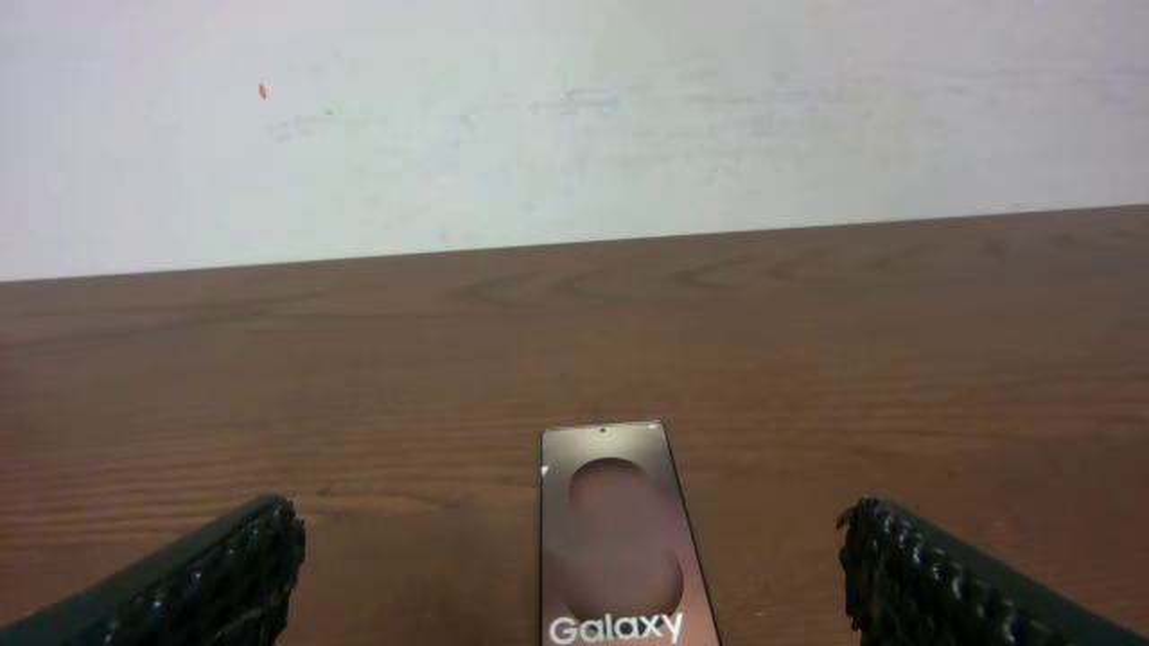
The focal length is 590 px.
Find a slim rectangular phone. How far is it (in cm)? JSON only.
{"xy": [620, 580], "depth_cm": 26.6}
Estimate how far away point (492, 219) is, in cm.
60.2
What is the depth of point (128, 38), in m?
0.483
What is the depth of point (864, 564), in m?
0.094
